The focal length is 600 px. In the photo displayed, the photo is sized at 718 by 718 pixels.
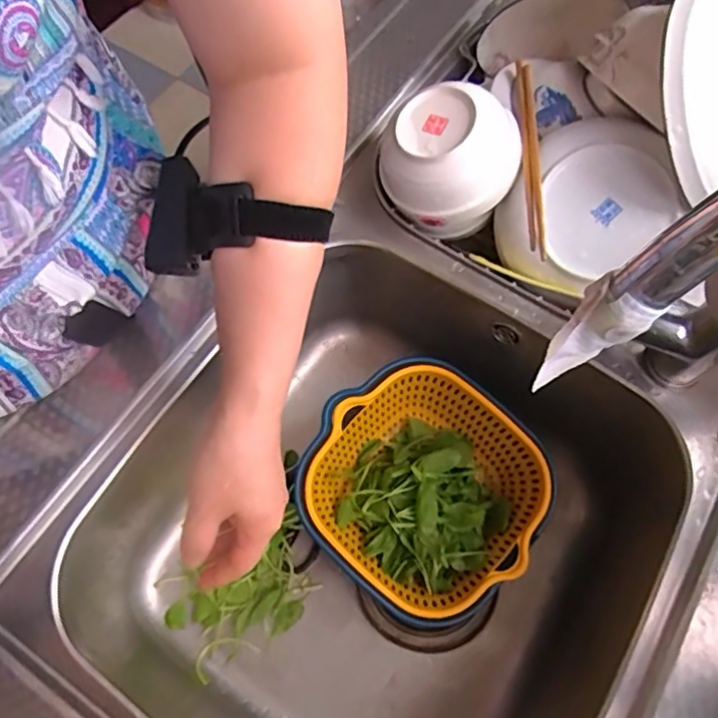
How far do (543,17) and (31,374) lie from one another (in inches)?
24.04

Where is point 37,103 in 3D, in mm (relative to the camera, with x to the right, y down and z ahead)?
(-164, -131, 305)

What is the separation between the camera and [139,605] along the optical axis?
563 mm

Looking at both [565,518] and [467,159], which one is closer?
[467,159]

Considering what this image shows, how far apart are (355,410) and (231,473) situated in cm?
23.9

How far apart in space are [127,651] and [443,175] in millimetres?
505

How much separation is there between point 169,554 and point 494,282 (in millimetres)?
406

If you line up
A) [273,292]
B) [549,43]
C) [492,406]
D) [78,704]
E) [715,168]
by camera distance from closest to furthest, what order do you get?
[273,292], [78,704], [715,168], [492,406], [549,43]

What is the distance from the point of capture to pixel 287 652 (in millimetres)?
578

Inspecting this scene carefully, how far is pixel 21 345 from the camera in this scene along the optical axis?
1.164 feet

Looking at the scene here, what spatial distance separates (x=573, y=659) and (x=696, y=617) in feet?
0.63

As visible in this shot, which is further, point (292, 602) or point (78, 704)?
point (292, 602)

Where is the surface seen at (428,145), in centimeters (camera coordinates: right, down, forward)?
(6.0, -18.3, 51.2)

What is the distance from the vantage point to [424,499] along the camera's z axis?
1.878ft

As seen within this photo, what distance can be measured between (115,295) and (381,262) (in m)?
0.24

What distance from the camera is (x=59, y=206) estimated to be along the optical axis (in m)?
0.34

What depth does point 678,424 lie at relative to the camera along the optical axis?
48.7cm

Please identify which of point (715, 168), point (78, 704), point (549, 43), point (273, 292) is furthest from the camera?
point (549, 43)

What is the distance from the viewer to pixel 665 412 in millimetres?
493

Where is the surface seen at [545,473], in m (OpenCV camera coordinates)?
(0.175, 0.108, 0.562)

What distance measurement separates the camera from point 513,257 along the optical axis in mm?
539

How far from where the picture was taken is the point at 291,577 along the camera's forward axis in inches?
23.48

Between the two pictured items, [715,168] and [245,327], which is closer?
[245,327]
